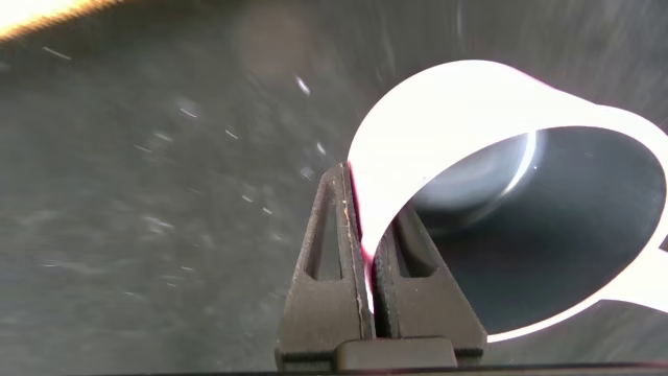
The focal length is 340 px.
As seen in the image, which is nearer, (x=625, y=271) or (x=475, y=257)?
(x=625, y=271)

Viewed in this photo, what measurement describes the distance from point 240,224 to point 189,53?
0.312 feet

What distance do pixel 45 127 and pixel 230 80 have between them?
96mm

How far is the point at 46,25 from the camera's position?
0.153 metres

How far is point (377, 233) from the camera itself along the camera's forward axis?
0.207 ft

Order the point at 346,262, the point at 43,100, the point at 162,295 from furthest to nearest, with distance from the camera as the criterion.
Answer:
1. the point at 162,295
2. the point at 43,100
3. the point at 346,262

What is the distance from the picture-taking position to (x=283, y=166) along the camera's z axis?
7.52 inches

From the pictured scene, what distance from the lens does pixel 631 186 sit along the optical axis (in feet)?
0.245

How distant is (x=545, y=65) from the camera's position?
200 mm

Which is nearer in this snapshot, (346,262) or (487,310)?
(346,262)

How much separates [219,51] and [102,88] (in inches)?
2.39

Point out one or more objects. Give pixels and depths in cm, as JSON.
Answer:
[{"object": "smooth pink saucepan", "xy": [523, 198], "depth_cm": 10.5}]

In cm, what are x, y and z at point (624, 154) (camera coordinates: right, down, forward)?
(6.5, -0.7, 7.3)

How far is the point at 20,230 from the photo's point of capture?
184 mm

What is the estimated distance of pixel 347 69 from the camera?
179 mm

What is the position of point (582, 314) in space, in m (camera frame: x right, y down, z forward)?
(0.225, 0.113, 0.294)

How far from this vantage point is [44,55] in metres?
0.157
